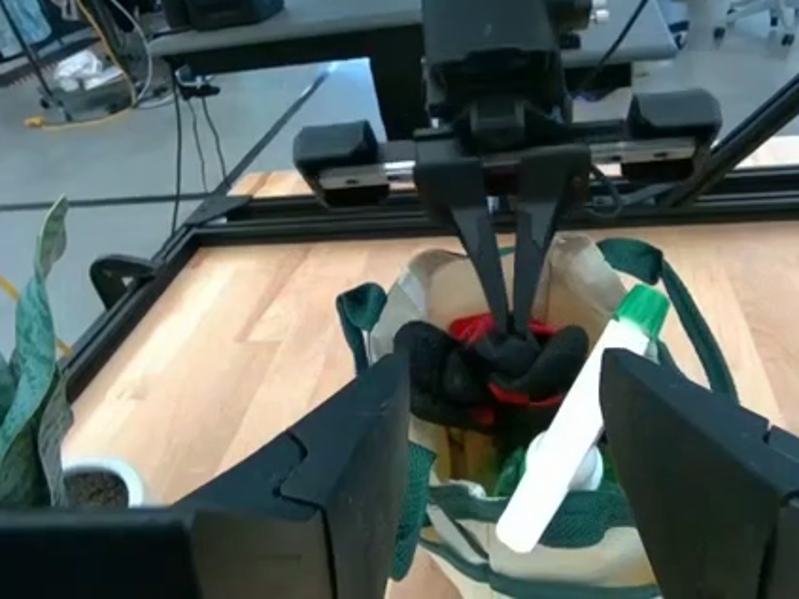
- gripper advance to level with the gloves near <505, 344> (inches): 5.1
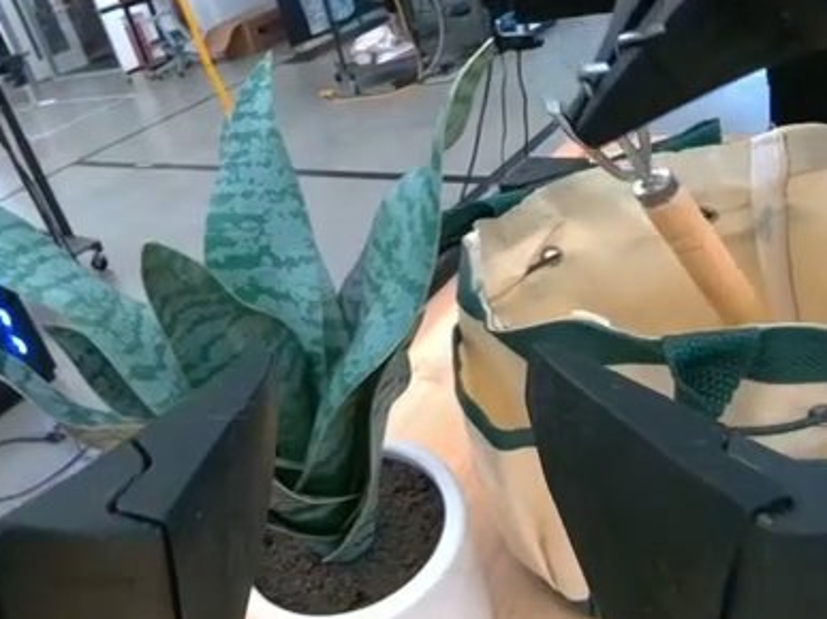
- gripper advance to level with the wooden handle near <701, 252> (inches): 6.2
